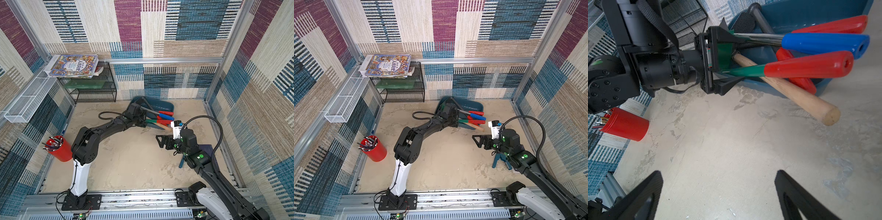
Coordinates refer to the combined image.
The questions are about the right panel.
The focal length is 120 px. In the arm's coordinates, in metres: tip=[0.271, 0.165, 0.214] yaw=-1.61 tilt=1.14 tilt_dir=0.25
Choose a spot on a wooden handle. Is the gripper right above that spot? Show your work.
Wooden handle: pixel (792, 95)
Where the gripper would land: (774, 191)
Offset right in the picture ~ 0.075 m
Offset up in the picture ~ 0.110 m
Picture right, in the arm's axes = (cos(yaw), sin(yaw)) = (cos(-1.61), sin(-1.61)) = (-0.039, -0.999)
Picture up, in the arm's axes = (-sin(yaw), cos(yaw)) = (0.999, -0.039)
Move = offset right * picture right + offset up * picture up = 0.075 * (-0.039, -0.999) + 0.110 * (0.999, -0.039) = (0.107, -0.079) m
New position = tip + move = (0.271, 0.165) + (0.107, -0.079) = (0.378, 0.086) m
Distance to move = sqrt(0.107**2 + (-0.079)**2) = 0.133 m
Lined up (within 0.02 m)? 0.133 >= 0.02, so no
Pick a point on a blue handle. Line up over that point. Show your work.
Blue handle: pixel (820, 44)
Where the gripper would land: (774, 191)
Offset right in the picture ~ 0.124 m
Offset up in the picture ~ 0.152 m
Picture right, in the arm's axes = (cos(yaw), sin(yaw)) = (cos(-1.61), sin(-1.61)) = (-0.039, -0.999)
Picture up, in the arm's axes = (-sin(yaw), cos(yaw)) = (0.999, -0.039)
Move = offset right * picture right + offset up * picture up = 0.124 * (-0.039, -0.999) + 0.152 * (0.999, -0.039) = (0.147, -0.130) m
New position = tip + move = (0.271, 0.165) + (0.147, -0.130) = (0.418, 0.035) m
Distance to move = sqrt(0.147**2 + (-0.130)**2) = 0.196 m
Lined up before the move (within 0.02 m)? 0.196 >= 0.02, so no
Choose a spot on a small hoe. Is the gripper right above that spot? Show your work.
Small hoe: pixel (807, 66)
Where the gripper would land: (774, 191)
Offset right in the picture ~ 0.095 m
Offset up in the picture ~ 0.111 m
Picture right, in the arm's axes = (cos(yaw), sin(yaw)) = (cos(-1.61), sin(-1.61)) = (-0.039, -0.999)
Picture up, in the arm's axes = (-sin(yaw), cos(yaw)) = (0.999, -0.039)
Move = offset right * picture right + offset up * picture up = 0.095 * (-0.039, -0.999) + 0.111 * (0.999, -0.039) = (0.107, -0.099) m
New position = tip + move = (0.271, 0.165) + (0.107, -0.099) = (0.378, 0.066) m
Distance to move = sqrt(0.107**2 + (-0.099)**2) = 0.146 m
Lined up (within 0.02 m)? 0.146 >= 0.02, so no
